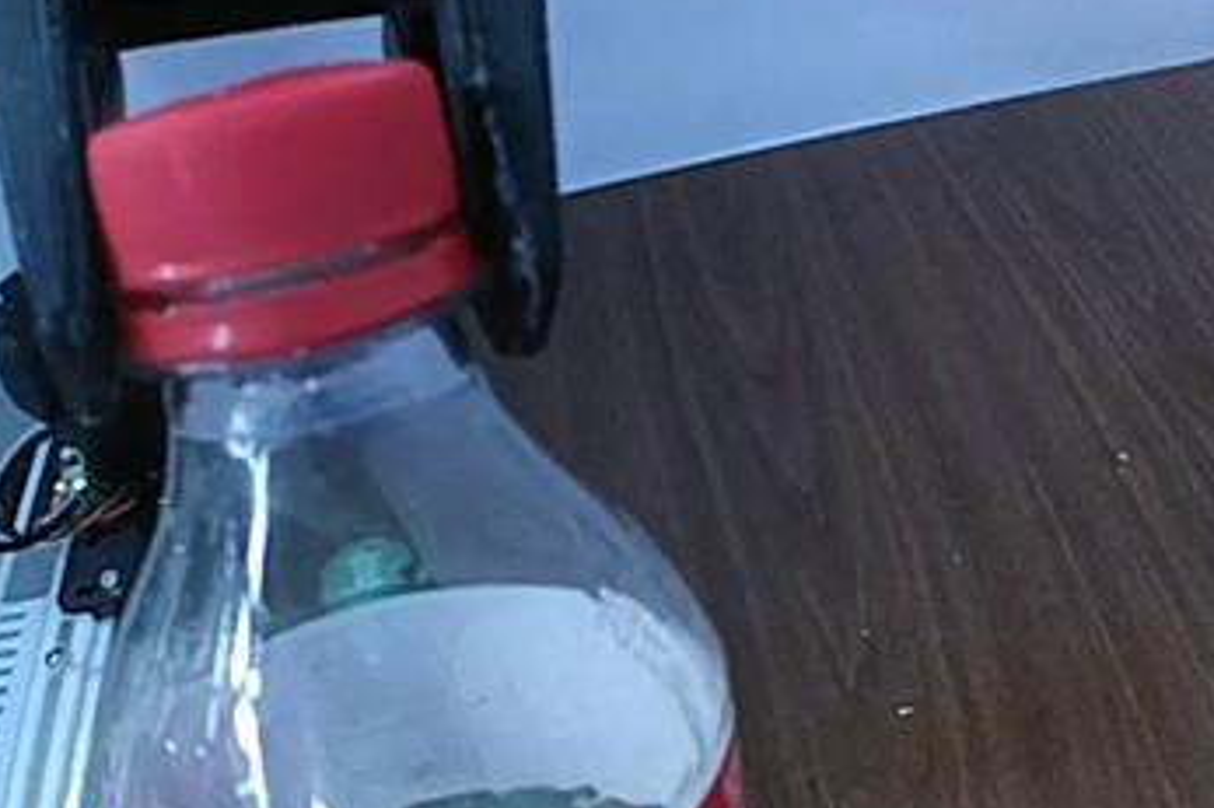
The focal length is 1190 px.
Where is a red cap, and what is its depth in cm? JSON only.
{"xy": [285, 222], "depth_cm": 8.4}
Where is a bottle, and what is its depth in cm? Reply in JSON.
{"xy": [418, 764], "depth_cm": 8.9}
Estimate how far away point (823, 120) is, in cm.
72.0
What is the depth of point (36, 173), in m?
0.09
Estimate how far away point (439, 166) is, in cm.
8.9
